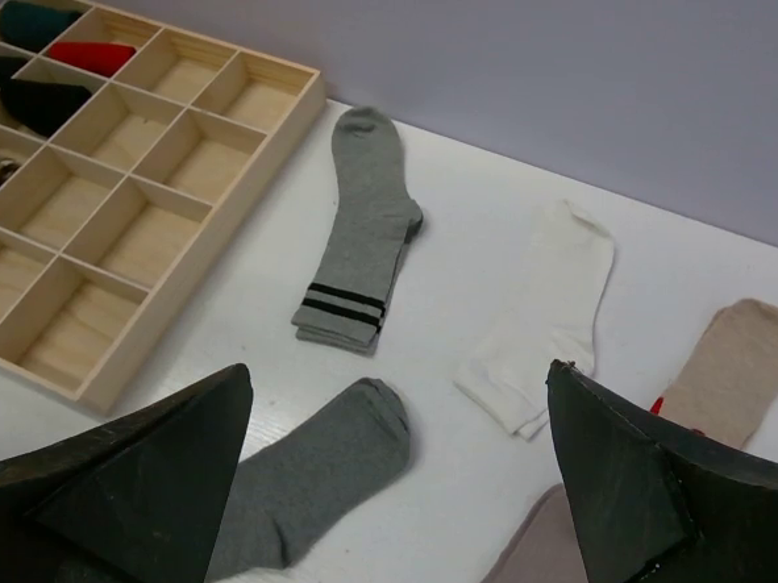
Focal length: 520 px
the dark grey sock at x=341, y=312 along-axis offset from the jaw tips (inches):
9.7
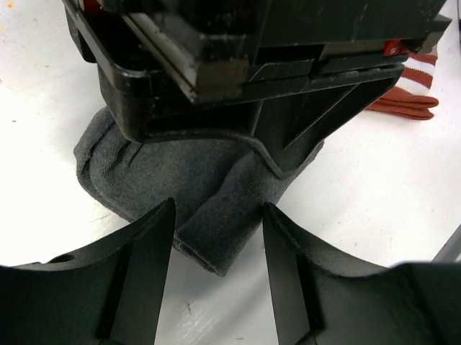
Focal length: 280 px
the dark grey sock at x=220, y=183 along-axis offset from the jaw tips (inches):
0.8
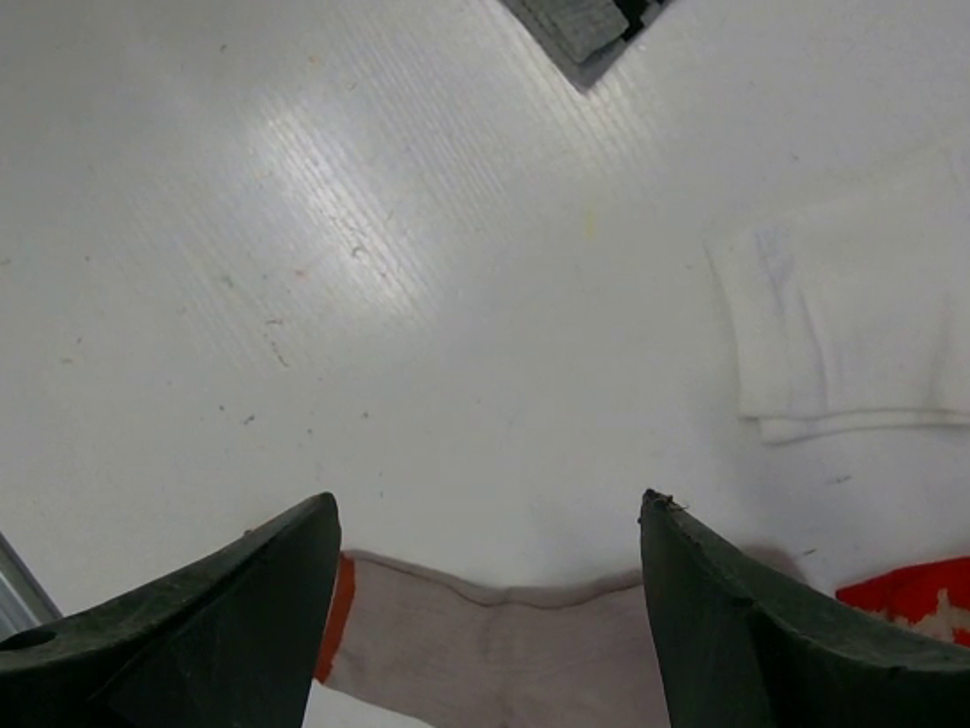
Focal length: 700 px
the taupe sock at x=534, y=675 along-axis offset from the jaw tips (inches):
1.6
